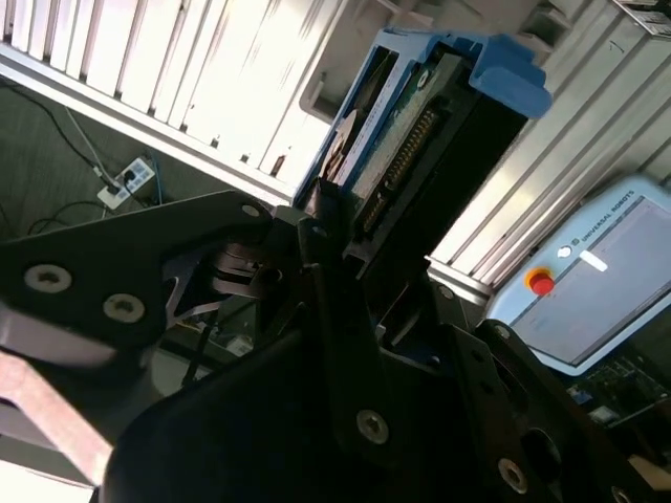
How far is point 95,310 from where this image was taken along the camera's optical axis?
0.217ft

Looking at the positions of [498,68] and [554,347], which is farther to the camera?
[554,347]

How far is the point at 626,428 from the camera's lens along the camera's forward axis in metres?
1.978

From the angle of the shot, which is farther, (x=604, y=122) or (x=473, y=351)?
(x=604, y=122)

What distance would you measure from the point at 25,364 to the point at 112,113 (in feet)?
1.681

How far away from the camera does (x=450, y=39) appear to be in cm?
11.6

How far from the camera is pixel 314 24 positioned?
17.23 inches

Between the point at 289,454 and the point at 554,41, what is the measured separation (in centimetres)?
47.1

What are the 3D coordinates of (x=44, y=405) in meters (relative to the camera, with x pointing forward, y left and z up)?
(0.063, 0.045, -0.024)

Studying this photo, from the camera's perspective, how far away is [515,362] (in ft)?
0.363

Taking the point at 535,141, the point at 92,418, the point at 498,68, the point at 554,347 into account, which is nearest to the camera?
the point at 92,418

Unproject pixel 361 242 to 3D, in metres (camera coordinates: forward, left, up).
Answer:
(0.117, -0.008, 0.002)

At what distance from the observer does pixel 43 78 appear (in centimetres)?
46.8

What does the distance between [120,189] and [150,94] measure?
1.098 metres

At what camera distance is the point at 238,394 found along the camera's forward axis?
67mm

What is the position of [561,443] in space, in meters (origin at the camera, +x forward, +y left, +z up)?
(0.092, -0.051, -0.043)

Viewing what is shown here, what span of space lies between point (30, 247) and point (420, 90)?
0.102m

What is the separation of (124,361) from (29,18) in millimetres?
542

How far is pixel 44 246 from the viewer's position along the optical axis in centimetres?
7.2

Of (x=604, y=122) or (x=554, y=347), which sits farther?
(x=554, y=347)

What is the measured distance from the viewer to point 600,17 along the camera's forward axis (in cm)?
42.9

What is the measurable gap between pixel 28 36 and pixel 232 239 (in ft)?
1.694

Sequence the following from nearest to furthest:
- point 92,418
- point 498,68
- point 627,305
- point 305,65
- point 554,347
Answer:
point 92,418 < point 498,68 < point 305,65 < point 627,305 < point 554,347
